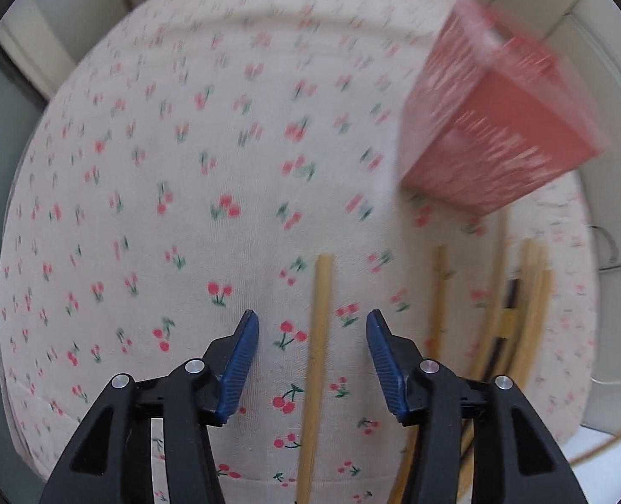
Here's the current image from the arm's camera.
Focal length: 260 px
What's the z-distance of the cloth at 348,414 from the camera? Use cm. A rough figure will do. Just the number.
12
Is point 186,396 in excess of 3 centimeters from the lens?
Yes.
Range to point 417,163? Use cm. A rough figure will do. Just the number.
12
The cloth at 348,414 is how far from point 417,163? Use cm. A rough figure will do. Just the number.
14
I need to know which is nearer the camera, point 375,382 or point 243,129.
point 375,382
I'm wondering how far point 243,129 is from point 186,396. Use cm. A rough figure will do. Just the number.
14
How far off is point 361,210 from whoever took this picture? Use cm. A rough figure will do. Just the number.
14
